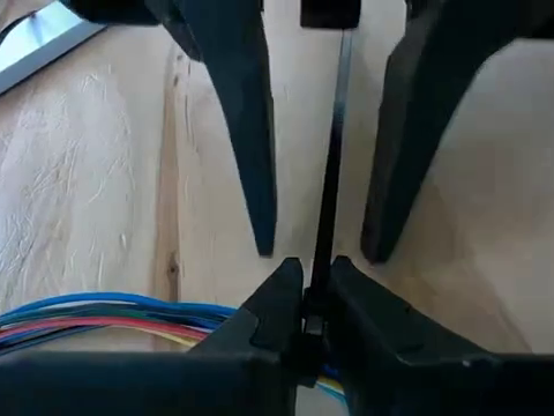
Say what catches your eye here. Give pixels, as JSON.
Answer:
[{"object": "black zip tie", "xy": [330, 173]}]

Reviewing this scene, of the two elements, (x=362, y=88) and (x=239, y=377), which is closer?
(x=239, y=377)

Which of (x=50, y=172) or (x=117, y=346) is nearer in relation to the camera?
(x=117, y=346)

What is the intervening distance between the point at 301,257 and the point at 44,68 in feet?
0.684

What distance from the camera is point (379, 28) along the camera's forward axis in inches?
7.24

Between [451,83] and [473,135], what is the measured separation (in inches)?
1.78

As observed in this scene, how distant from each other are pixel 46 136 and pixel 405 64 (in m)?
0.170

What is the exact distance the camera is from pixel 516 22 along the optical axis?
0.292 feet

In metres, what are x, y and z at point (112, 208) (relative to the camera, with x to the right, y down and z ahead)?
(-0.065, 0.000, 0.147)

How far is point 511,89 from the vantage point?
14.4cm

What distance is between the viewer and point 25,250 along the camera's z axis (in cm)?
14.3

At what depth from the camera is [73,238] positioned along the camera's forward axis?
0.142 metres

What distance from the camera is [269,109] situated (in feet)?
0.350

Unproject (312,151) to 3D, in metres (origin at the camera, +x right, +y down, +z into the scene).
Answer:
(0.014, -0.022, 0.144)

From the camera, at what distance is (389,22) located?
185 millimetres

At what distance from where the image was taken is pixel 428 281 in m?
0.107

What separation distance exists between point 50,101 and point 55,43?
4.7 centimetres

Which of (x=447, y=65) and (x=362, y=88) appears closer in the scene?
(x=447, y=65)
